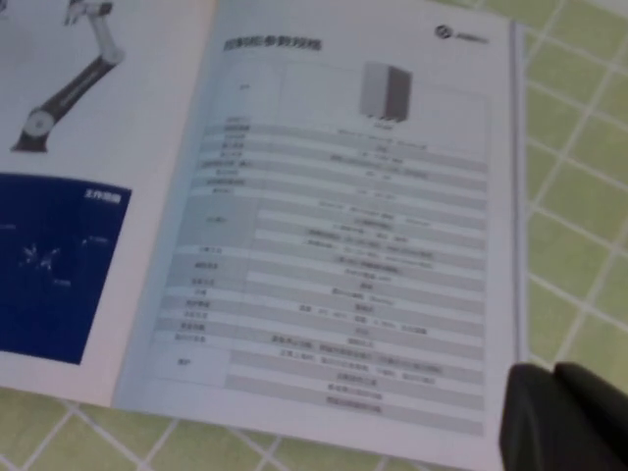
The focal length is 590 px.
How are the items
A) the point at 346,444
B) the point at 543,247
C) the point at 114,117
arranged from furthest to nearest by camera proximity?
1. the point at 114,117
2. the point at 543,247
3. the point at 346,444

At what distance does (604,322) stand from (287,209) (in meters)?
0.181

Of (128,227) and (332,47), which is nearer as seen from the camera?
(128,227)

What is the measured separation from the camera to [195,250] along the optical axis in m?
0.332

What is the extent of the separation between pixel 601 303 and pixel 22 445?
307mm

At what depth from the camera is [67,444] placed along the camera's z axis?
295 mm

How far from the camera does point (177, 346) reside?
0.310 metres

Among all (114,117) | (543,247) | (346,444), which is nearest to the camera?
(346,444)

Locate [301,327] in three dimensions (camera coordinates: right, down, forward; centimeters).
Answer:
(-0.5, 4.1, 30.9)

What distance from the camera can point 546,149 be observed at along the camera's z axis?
0.362 meters

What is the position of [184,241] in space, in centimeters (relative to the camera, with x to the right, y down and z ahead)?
(-7.2, -0.4, 33.6)

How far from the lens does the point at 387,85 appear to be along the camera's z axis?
0.376 meters

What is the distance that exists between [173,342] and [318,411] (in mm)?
84

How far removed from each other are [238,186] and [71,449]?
0.163m

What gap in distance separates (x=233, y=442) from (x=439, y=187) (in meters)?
0.179

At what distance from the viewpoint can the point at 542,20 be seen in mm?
402

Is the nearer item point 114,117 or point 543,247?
point 543,247

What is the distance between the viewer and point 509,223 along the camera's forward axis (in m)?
0.341

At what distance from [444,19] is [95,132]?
9.42 inches

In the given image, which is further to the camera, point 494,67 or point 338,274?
point 494,67

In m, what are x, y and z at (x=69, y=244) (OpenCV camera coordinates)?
(-0.136, -0.002, 0.334)

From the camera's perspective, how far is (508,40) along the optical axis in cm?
39.5

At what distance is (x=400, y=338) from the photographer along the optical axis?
1.018 ft
